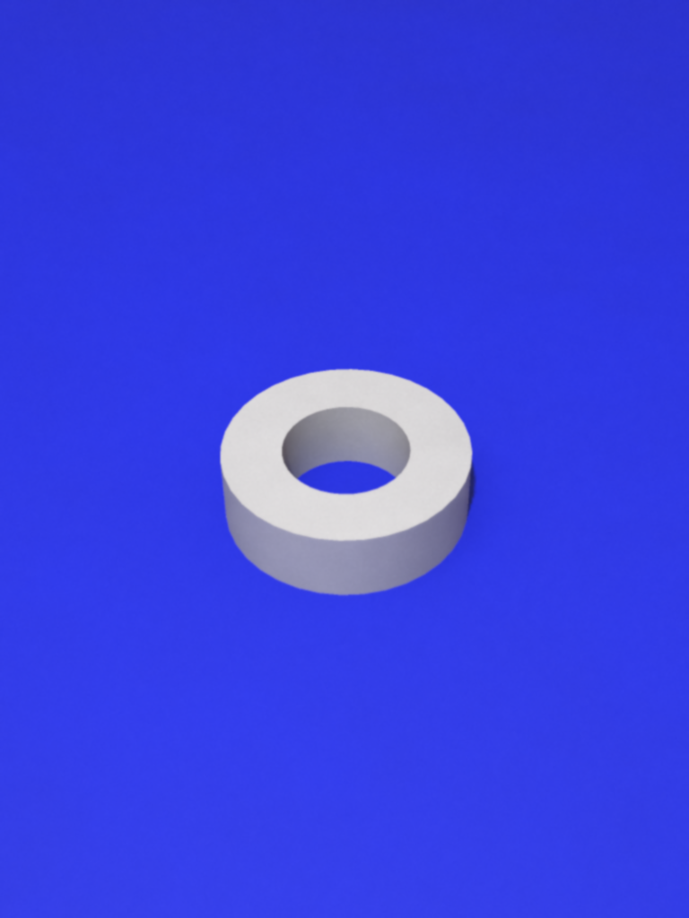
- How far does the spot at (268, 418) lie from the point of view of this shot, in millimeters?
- 341 millimetres
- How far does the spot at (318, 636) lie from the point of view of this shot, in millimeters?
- 314 millimetres
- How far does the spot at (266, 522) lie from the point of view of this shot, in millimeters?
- 315 millimetres
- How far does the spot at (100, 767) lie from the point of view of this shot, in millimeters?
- 288 millimetres
